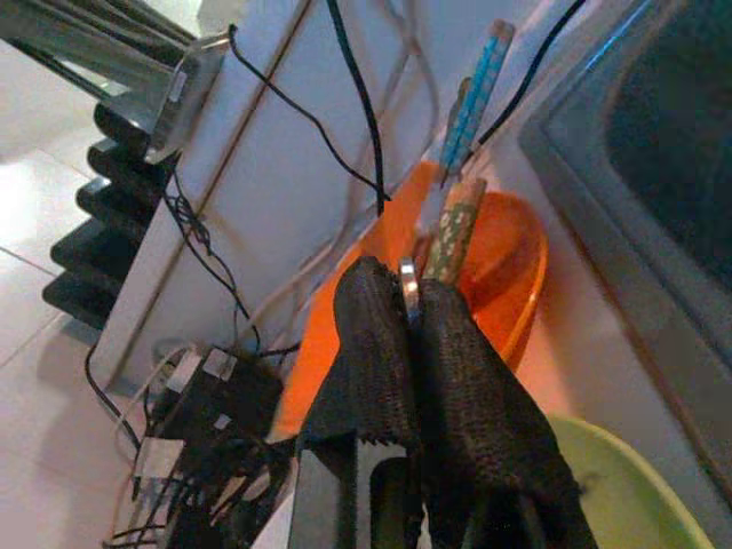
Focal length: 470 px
please estimate depth for point column 463, row 337
0.072 metres

Measure how much further back point column 297, row 204 is relative to the brown speckled handle at column 453, row 233.
0.337 metres

Point column 26, row 392 is how far from the camera?
0.615 metres

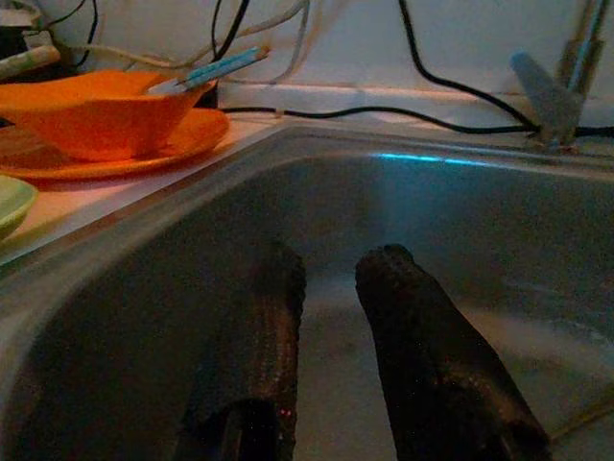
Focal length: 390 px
please estimate depth for point column 515, row 179
0.304 metres

Measure how much further back the blue-handled utensil at column 206, row 69 is relative to point column 133, row 224.
0.046 metres

Point column 130, row 43 is how far from the camera?
0.523 metres

